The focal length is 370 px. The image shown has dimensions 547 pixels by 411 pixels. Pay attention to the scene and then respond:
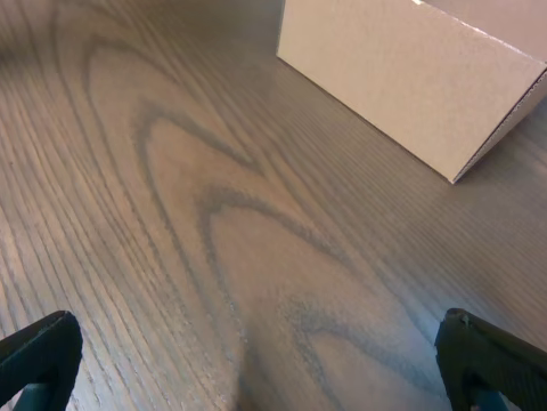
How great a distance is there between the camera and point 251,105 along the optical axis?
0.30 meters

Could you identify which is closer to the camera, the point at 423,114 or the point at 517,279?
the point at 517,279

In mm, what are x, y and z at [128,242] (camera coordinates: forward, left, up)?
(220, 88, -22)

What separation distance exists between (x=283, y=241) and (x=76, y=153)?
158 millimetres

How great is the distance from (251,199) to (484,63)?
0.513 ft

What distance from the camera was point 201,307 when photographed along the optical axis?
203 mm

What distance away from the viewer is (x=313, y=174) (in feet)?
0.88

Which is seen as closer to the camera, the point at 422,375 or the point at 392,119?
the point at 422,375

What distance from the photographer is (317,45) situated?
302 millimetres

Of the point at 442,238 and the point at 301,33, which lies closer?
the point at 442,238

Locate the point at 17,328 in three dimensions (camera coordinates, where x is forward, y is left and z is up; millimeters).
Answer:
(185, 134, -64)

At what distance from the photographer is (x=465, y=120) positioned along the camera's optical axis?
0.786 feet

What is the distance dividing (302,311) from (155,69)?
0.783ft

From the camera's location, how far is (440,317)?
8.57 inches

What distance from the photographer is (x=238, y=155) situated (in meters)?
0.27

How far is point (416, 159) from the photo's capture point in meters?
0.29

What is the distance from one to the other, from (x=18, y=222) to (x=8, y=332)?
6.9 cm
